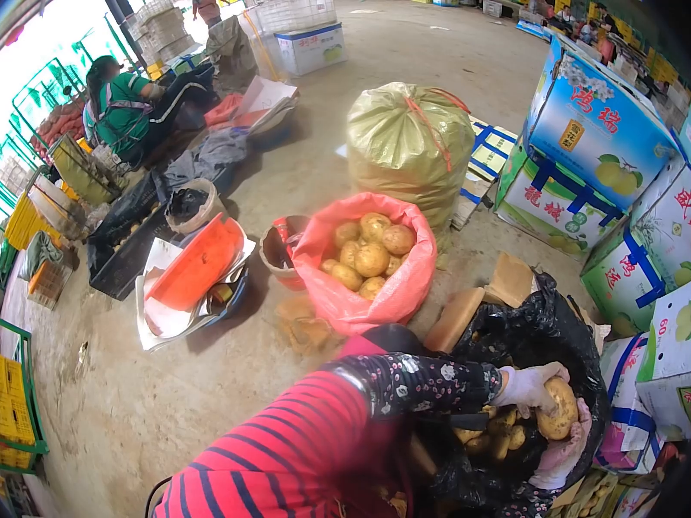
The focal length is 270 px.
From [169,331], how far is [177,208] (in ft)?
1.672

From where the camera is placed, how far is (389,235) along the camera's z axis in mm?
541

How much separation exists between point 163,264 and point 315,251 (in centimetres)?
63.8

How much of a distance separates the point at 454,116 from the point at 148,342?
0.993 m

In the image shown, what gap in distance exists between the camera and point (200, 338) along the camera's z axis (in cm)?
85.6

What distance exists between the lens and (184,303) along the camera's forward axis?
64.0cm

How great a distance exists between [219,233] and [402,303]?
54.8cm

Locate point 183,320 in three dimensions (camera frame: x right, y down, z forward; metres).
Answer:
(-0.491, 0.188, 0.684)

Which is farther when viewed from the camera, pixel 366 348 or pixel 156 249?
pixel 156 249

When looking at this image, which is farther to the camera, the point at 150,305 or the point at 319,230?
the point at 150,305

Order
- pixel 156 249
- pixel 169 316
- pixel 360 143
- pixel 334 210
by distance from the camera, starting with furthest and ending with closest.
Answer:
pixel 156 249
pixel 169 316
pixel 334 210
pixel 360 143

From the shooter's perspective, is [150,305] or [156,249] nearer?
[150,305]

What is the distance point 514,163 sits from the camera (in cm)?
90.0

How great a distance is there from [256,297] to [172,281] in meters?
0.330

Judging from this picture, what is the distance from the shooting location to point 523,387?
268 mm

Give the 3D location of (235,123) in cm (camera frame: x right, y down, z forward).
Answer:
(-57.4, -72.7, 119.7)

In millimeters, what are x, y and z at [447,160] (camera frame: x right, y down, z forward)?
(208, -198, 483)

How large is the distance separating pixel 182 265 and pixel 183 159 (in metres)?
0.843

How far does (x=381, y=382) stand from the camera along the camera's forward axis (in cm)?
29.5

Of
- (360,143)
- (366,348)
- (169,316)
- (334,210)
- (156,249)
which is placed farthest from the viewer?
(156,249)

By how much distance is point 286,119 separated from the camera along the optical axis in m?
1.361

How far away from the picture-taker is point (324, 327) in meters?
0.715

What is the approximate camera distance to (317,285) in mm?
498
